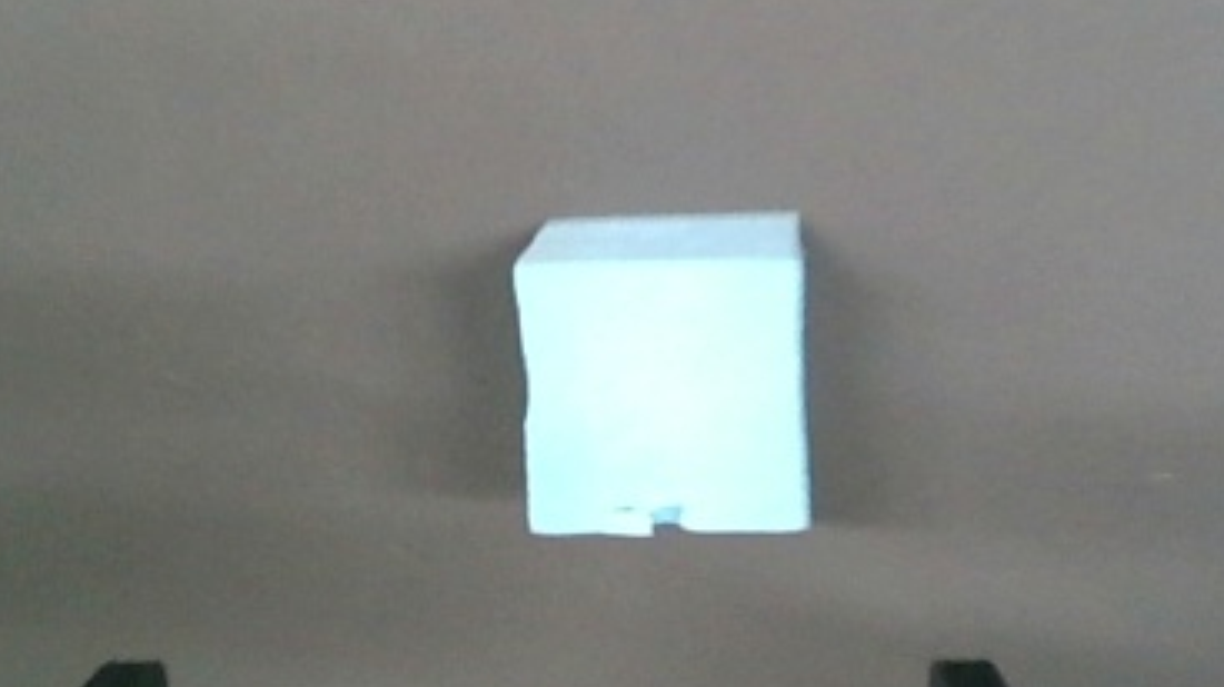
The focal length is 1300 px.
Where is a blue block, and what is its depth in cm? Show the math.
Location: (668, 375)
Edges: (526, 378), (806, 371)
Span in the image = sqrt((806 - 526)**2 + (378 - 371)**2) = 280 px
True span ~ 6.0 cm
Distance = focal length * true span / span in the image = 1300 * 6.0 / 280 = 27.9 cm
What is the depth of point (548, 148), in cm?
32.6
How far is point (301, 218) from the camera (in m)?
0.333
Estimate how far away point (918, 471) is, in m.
0.334
